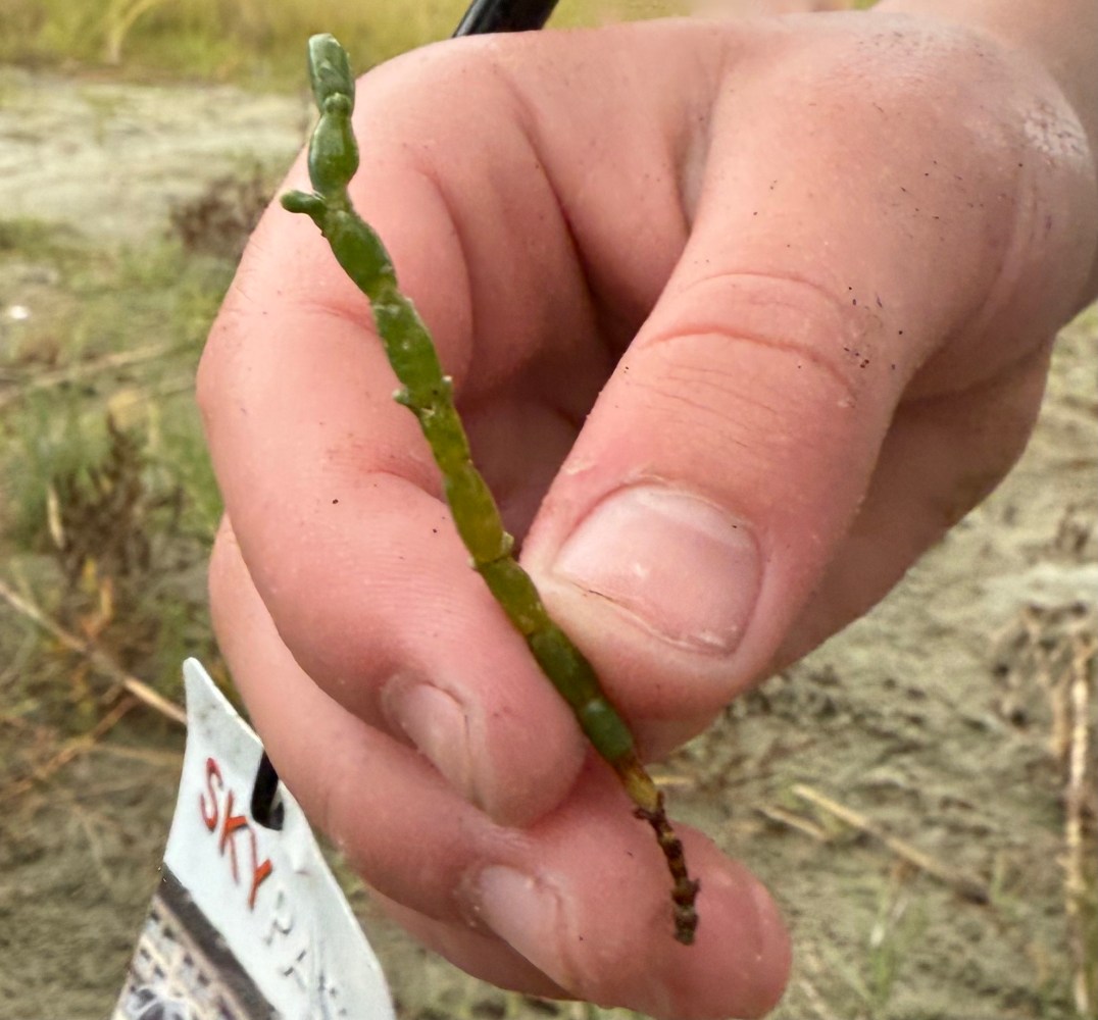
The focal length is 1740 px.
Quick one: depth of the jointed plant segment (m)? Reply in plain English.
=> The estimated depth of the jointed plant segment from the camera is 0.134 meters.
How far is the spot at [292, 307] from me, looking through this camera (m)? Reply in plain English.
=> The spot at [292, 307] is at a depth of 0.174 meters.
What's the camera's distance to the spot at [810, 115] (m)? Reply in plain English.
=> The estimated depth of the spot at [810, 115] from the camera is 0.173 meters.
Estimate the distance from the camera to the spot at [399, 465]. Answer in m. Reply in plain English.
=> From where the picture was taken, the spot at [399, 465] is about 0.160 meters away.
